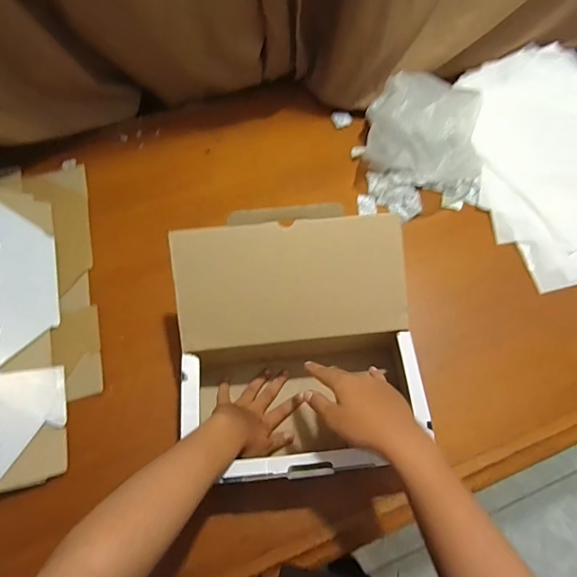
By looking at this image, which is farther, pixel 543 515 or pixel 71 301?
pixel 543 515

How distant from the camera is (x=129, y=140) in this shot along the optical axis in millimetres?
758

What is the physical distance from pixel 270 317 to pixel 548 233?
492mm

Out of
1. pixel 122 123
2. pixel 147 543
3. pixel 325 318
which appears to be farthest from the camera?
pixel 122 123

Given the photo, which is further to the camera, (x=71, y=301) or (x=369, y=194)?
(x=369, y=194)

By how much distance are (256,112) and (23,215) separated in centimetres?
44.8

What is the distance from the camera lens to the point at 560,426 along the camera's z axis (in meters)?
0.560

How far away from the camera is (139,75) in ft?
2.232

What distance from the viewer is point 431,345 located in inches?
23.99

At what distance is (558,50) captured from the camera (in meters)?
0.790

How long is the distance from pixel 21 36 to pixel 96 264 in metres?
0.334

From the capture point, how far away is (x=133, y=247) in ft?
2.237

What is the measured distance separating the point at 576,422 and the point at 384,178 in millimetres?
461

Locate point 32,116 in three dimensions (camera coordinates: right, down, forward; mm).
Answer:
(-407, -275, 656)

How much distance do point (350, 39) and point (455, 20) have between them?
19.4 centimetres

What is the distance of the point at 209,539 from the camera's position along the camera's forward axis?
1.660ft

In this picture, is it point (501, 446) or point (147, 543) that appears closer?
point (147, 543)

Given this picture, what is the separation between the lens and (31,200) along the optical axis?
2.277 ft

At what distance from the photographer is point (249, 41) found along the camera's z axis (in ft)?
2.155

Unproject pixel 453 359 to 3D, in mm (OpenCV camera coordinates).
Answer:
(240, 102, 597)

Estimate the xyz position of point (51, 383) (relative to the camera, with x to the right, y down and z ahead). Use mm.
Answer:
(-329, 132, 580)

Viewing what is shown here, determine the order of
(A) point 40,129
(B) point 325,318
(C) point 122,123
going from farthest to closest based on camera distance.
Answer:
(C) point 122,123, (A) point 40,129, (B) point 325,318

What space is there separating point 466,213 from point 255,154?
0.388 m
